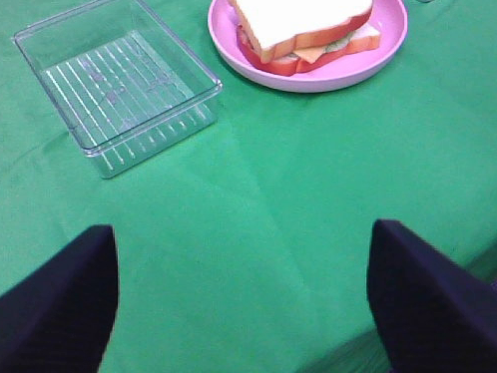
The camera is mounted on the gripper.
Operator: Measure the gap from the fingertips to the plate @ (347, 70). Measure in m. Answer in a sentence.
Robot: The fingertips are 0.406 m from the plate @ (347, 70).
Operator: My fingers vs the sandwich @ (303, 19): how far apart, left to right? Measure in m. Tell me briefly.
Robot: 0.068 m to the right.
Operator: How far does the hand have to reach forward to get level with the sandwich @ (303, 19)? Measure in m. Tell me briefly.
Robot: Something like 0.391 m.
